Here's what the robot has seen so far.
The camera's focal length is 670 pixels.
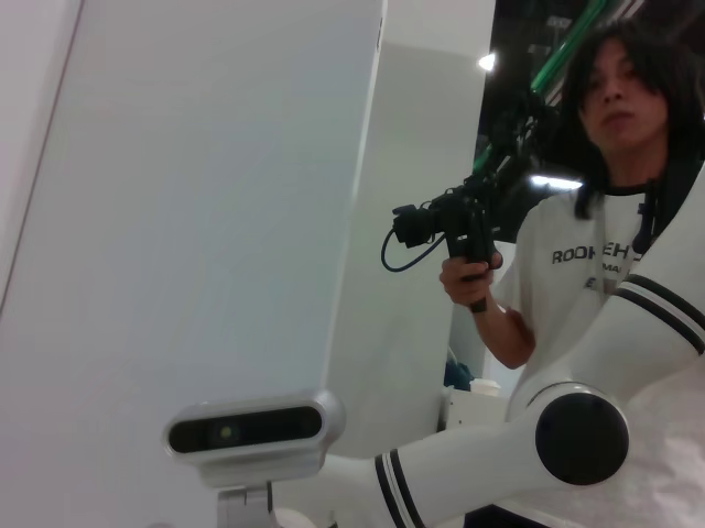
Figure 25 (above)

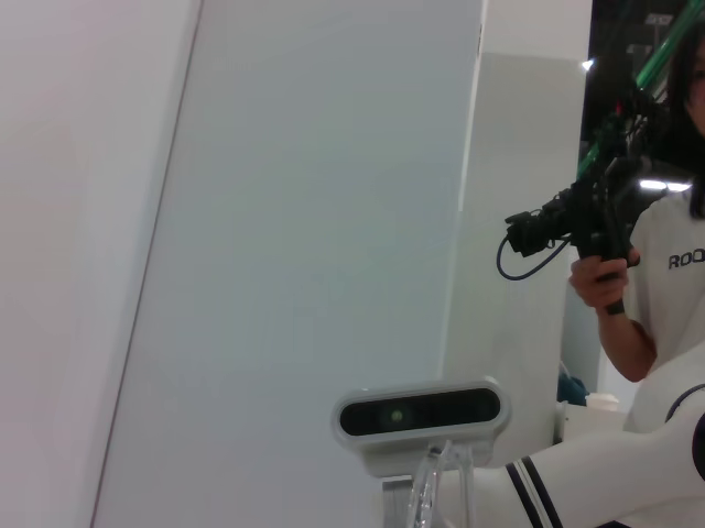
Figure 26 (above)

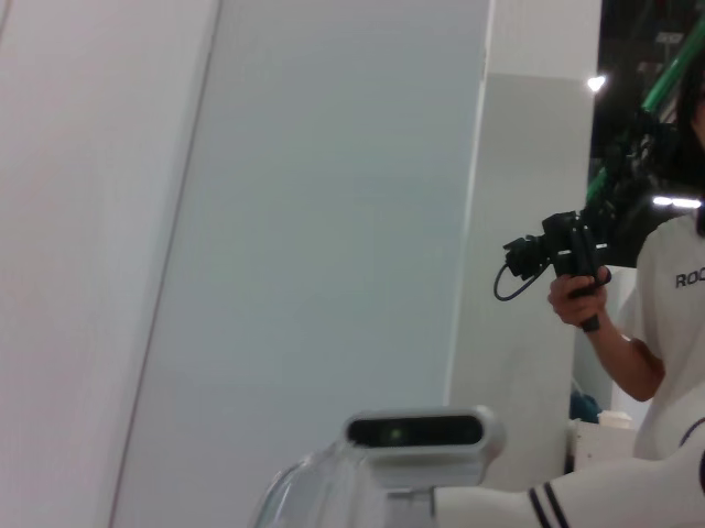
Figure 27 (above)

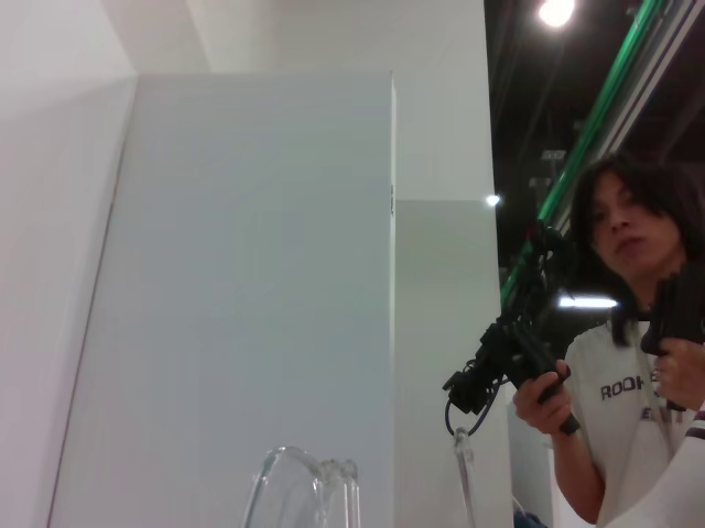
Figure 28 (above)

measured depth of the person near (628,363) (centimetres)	110.3
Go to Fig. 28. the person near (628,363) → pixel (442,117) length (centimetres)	128.2
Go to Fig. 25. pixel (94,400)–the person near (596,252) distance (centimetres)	77.8
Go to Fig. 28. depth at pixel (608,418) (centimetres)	109.5
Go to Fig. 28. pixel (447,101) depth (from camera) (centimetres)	222.4
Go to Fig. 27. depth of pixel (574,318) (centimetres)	103.4
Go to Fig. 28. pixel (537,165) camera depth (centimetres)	503.1
